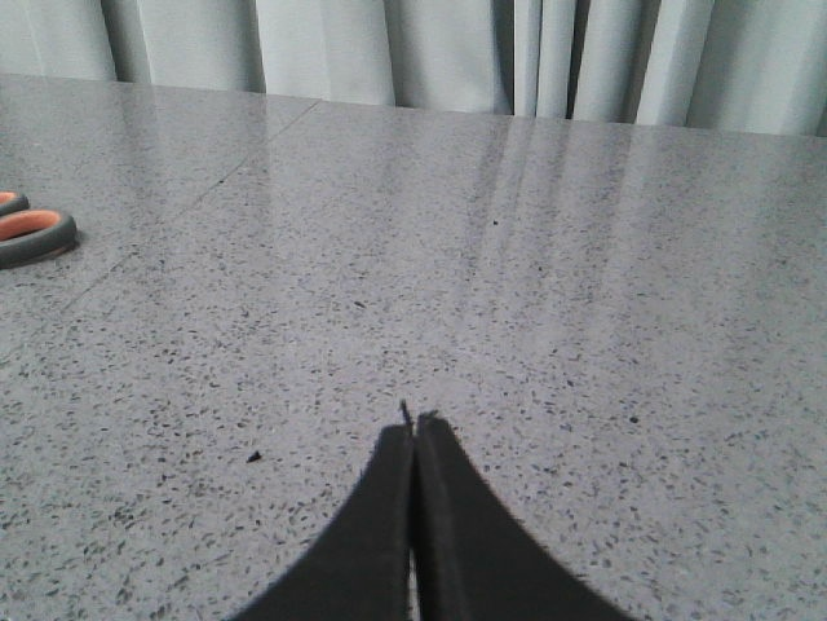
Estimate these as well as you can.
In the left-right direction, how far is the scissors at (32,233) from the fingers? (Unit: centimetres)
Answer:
19.9 centimetres to the left
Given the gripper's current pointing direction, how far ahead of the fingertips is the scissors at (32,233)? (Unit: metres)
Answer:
0.229 metres
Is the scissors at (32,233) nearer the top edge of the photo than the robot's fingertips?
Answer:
yes
